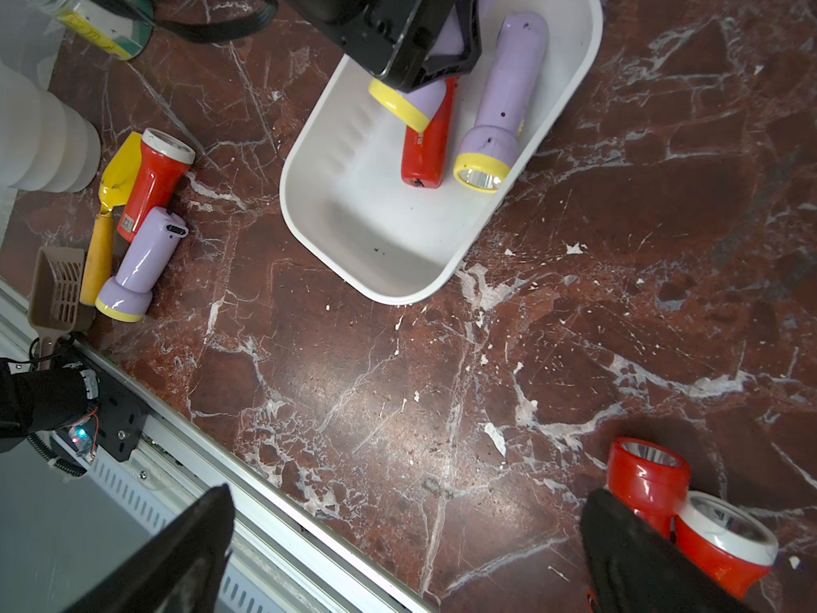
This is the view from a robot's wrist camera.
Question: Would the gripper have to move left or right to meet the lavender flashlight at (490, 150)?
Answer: Right

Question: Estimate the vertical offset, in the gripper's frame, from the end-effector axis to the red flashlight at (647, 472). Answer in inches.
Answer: 4.2 in down

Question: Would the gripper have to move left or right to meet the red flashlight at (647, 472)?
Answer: Right

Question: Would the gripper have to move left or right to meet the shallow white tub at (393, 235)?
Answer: Left

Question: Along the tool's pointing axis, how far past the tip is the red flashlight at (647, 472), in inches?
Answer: 3.8 in

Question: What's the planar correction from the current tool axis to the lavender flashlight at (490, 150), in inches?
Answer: 2.4 in to the right; 2.5 in up

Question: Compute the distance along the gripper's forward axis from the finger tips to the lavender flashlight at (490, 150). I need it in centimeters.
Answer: 21.6 cm

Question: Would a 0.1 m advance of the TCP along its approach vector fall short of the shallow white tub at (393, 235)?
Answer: Yes

